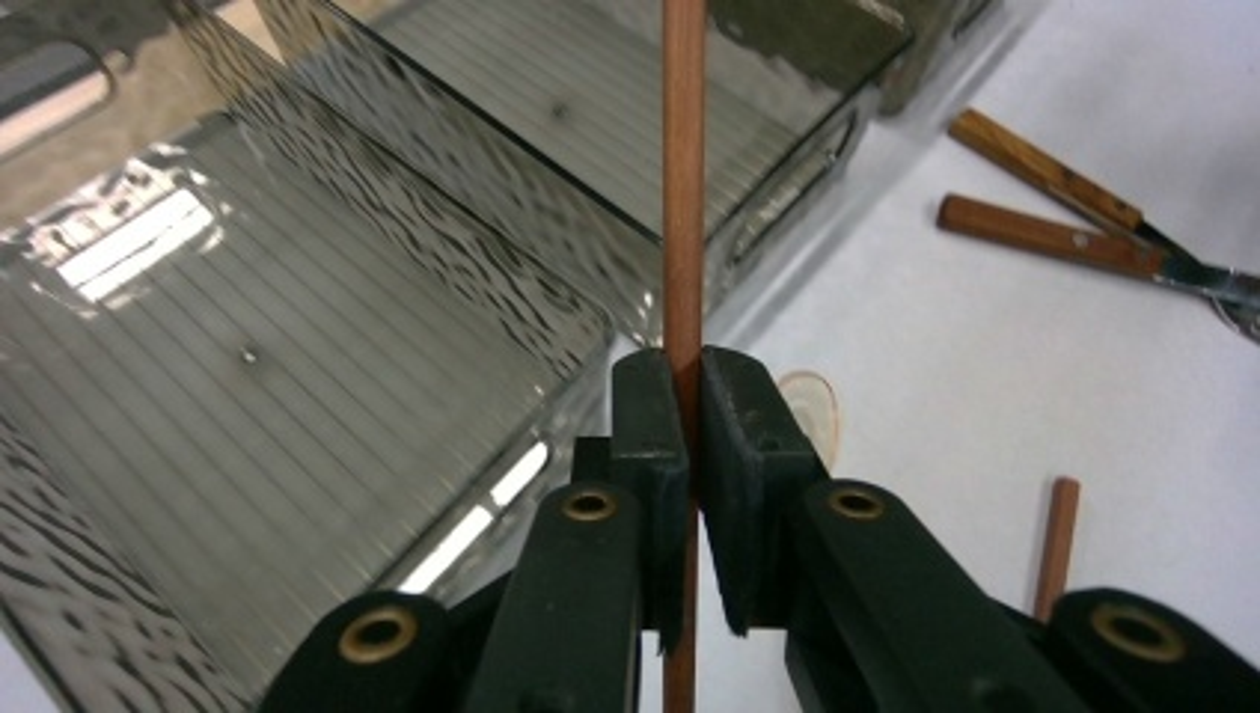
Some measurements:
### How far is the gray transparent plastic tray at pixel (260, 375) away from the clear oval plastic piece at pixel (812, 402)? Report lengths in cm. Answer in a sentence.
The straight-line distance between the gray transparent plastic tray at pixel (260, 375) and the clear oval plastic piece at pixel (812, 402) is 22.2 centimeters.

